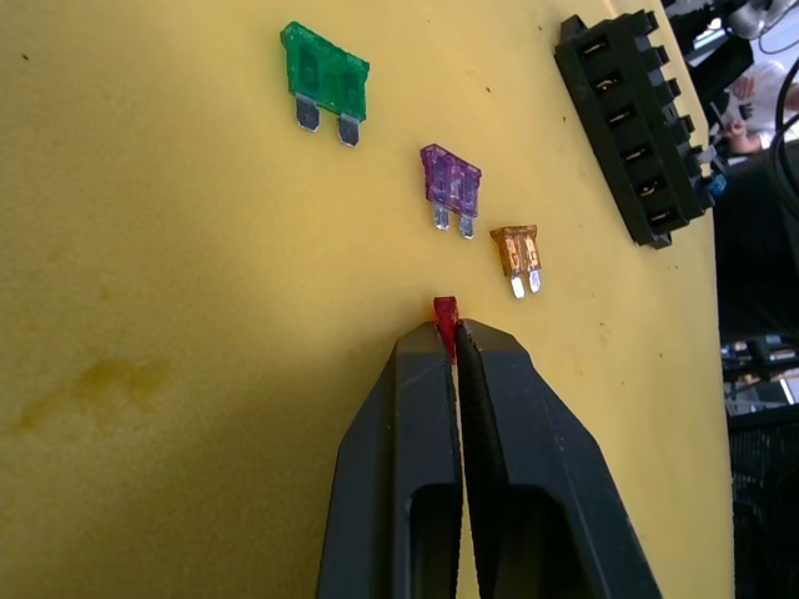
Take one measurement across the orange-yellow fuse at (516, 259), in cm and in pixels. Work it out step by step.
Actual span ~ 1.9 cm
Edge pixels: (513, 227), (520, 297)
Span in pixels = sqrt((520 - 513)**2 + (297 - 227)**2) = 70 px
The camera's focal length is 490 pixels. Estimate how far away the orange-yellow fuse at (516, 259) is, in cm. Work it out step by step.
Distance from the camera = focal length * actual span / span in pixels = 490 * 1.9 / 70 = 13.3 cm
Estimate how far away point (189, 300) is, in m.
0.071
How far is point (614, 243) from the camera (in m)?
0.207
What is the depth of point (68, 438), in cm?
5.8
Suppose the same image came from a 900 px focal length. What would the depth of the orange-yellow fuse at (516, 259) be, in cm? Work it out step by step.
Distance from the camera = focal length * actual span / span in pixels = 900 * 1.9 / 70 = 24.4 cm
